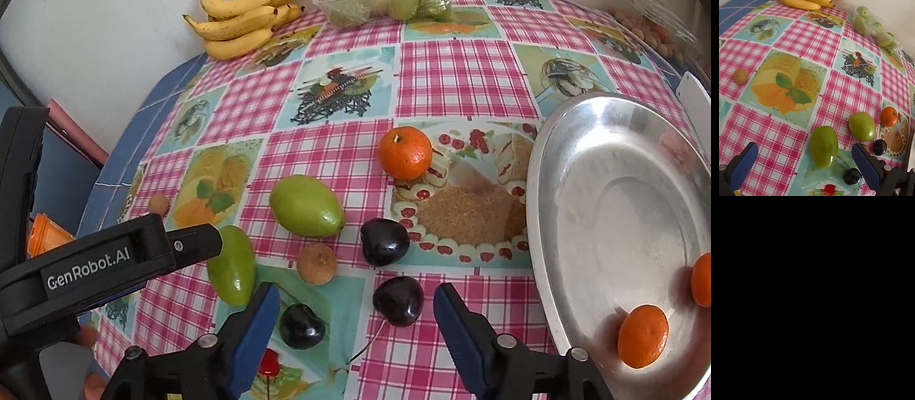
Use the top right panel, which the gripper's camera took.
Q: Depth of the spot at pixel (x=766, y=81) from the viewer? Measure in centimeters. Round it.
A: 17 centimeters
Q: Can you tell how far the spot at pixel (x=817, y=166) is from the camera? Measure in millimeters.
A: 140 millimeters
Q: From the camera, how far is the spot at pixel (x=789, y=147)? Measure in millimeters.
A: 141 millimeters
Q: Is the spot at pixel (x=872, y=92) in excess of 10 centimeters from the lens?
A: yep
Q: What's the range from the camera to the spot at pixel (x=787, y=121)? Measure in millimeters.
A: 154 millimeters
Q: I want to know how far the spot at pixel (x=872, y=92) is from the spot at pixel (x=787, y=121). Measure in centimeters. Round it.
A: 17 centimeters
